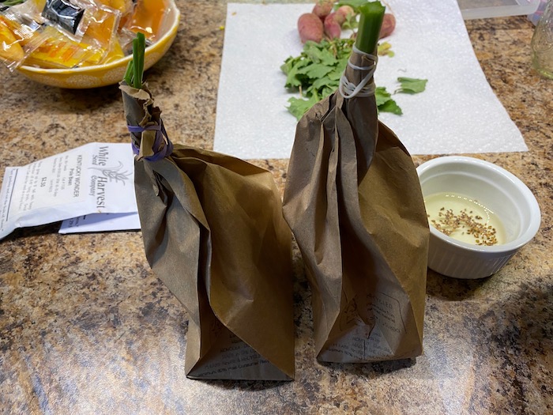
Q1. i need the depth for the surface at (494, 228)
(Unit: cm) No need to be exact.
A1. It's roughly 48 cm from the lens.

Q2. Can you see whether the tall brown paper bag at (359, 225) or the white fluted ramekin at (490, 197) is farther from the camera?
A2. The white fluted ramekin sits farther back.

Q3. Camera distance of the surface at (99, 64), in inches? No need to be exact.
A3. Maybe 24 in.

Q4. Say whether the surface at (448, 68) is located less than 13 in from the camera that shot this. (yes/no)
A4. no

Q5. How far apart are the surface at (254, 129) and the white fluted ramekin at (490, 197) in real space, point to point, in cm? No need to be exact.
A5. My estimate is 25 cm.

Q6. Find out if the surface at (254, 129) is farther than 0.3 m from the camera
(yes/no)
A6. yes

